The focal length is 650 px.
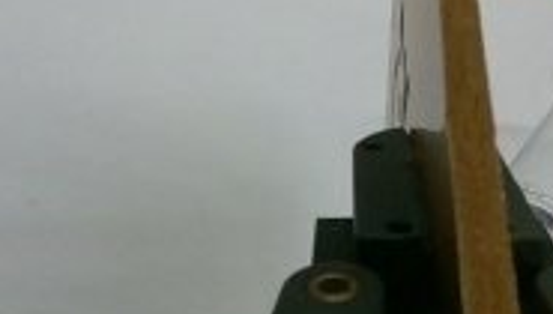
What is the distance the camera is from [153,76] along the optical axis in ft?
0.980

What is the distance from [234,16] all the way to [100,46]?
0.081m

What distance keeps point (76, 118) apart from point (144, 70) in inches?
1.78

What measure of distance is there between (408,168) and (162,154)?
0.602 feet

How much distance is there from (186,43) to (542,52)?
0.920ft

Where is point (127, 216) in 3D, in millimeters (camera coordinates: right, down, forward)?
(-52, 21, 243)

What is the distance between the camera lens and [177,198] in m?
0.256

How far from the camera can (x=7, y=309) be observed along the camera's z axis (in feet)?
0.679

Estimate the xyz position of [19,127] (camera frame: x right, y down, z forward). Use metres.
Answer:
(-0.094, -0.011, 0.254)

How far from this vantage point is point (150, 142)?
272 millimetres

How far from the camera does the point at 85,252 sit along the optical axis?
0.228 metres

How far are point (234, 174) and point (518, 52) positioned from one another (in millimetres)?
272

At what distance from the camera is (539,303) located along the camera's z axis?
0.067m

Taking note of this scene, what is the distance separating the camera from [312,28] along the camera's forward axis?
0.372m

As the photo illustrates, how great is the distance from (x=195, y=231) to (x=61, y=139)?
62 millimetres

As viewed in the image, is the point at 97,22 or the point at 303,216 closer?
the point at 303,216

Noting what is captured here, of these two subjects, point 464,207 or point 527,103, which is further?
point 527,103

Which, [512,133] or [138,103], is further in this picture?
[512,133]

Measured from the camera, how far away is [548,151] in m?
0.258

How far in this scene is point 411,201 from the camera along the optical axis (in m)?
0.088

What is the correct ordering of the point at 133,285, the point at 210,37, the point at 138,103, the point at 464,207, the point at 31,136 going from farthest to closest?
the point at 210,37
the point at 138,103
the point at 31,136
the point at 133,285
the point at 464,207

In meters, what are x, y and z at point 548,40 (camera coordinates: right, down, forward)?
(0.214, -0.092, 0.484)

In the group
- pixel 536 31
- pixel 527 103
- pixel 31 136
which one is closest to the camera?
pixel 31 136
